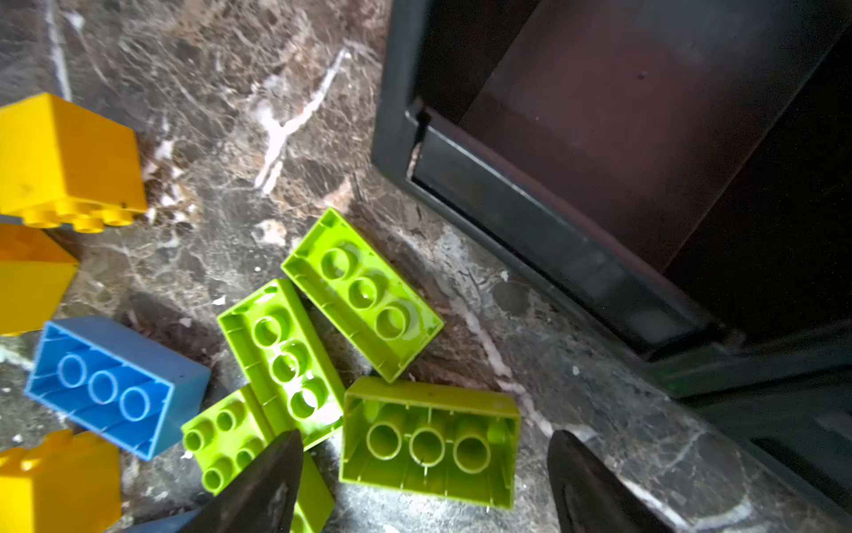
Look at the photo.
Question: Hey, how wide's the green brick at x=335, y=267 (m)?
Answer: roughly 0.03 metres

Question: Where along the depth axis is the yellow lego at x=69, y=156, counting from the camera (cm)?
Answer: Its depth is about 12 centimetres.

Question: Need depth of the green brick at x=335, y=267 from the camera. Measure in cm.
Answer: I'd estimate 13 centimetres.

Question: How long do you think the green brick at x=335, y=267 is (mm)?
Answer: I make the green brick at x=335, y=267 about 64 millimetres.

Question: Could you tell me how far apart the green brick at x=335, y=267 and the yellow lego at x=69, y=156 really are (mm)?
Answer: Approximately 110 millimetres.

